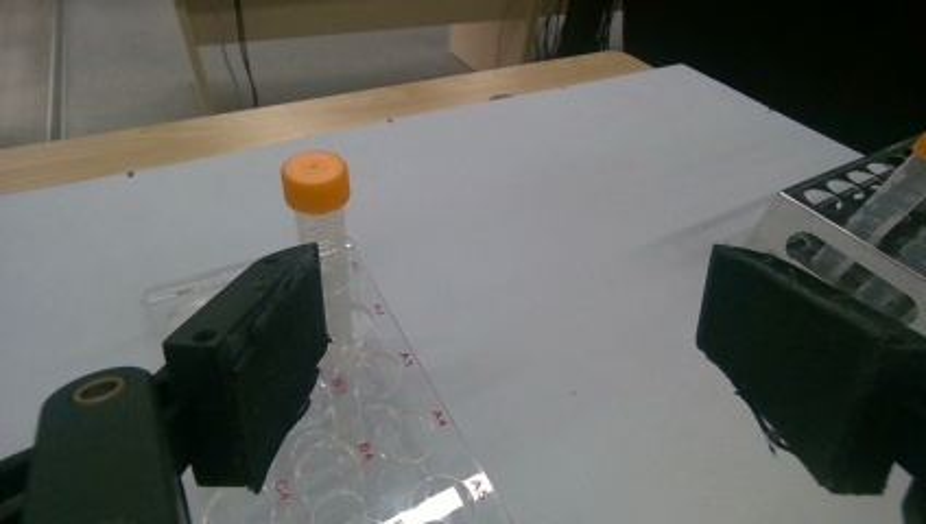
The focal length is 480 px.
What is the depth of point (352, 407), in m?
0.150
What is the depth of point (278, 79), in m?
1.940
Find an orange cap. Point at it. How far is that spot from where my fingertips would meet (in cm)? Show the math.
Where the fingertips would meet: at (504, 270), depth ≈ 11.2 cm
Orange cap: at (317, 180), depth ≈ 14.5 cm
Ahead = object depth − fingertip depth = 14.5 − 11.2 = 3.3 cm
Right of the fingertips ≈ -5.4 cm
Down from the fingertips ≈ -2.7 cm
Straight-line distance = √(ahead² + right² + down²) = √(3.3² + (-5.4)² + (-2.7)²) = 6.9 cm
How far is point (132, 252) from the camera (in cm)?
27.8
